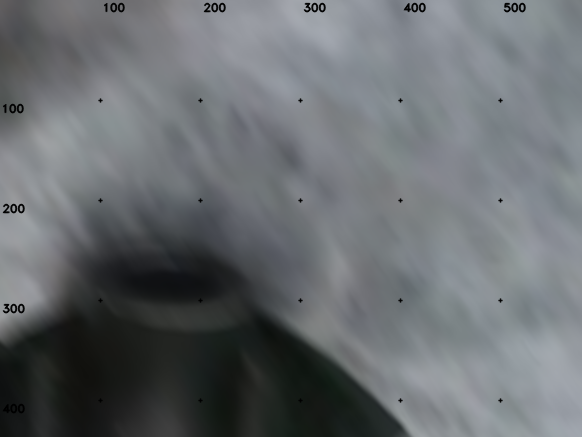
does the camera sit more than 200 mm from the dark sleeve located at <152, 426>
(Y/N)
N
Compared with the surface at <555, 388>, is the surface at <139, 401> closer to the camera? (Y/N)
Y
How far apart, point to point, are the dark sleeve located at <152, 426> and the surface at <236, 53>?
I'd say 41 mm.
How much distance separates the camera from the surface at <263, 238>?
Looks like 118 mm.
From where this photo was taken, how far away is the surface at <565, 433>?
It's roughly 130 mm from the lens.
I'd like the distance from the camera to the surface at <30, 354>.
It's roughly 108 mm from the lens.
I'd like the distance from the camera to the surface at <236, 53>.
110 mm or so.
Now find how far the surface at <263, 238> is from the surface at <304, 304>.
Looks like 10 mm.
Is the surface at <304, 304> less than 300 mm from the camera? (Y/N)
Y
